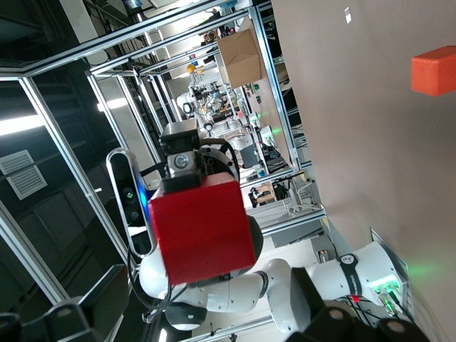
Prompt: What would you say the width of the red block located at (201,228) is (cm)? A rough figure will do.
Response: 5 centimetres

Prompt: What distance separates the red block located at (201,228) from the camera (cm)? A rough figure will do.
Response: 15 centimetres

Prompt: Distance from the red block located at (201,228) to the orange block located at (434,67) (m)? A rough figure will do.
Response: 0.40 metres

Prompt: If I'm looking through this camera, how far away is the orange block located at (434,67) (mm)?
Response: 362 millimetres

